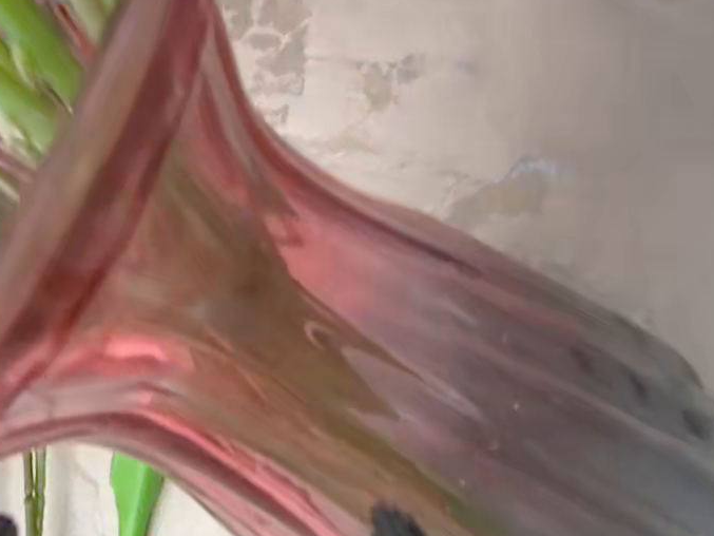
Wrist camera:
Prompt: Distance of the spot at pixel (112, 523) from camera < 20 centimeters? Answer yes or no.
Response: No.

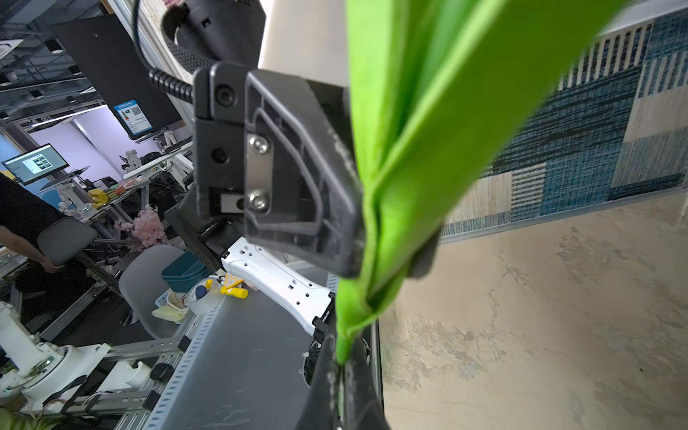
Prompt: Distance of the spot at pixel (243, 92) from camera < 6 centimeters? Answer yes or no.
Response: No.

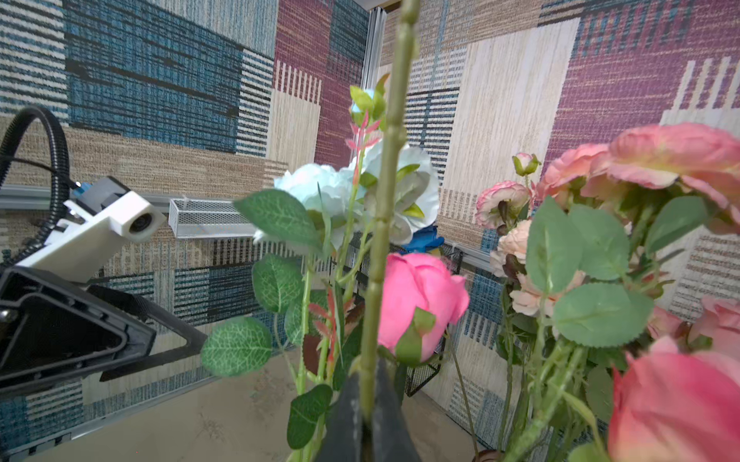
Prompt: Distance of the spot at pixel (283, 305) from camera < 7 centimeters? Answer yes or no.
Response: No.

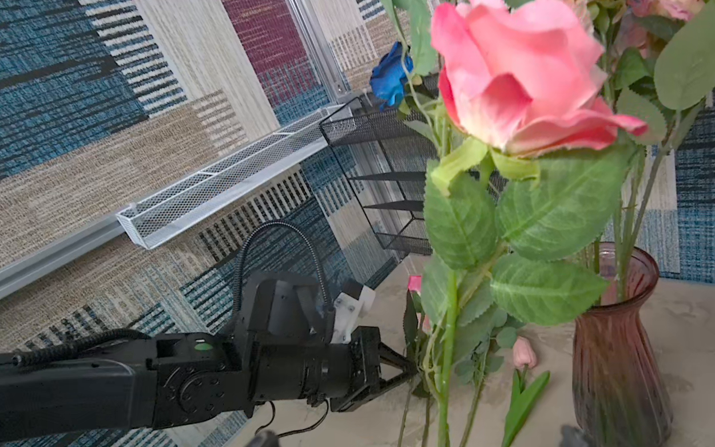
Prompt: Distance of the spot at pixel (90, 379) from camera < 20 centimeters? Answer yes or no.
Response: No.

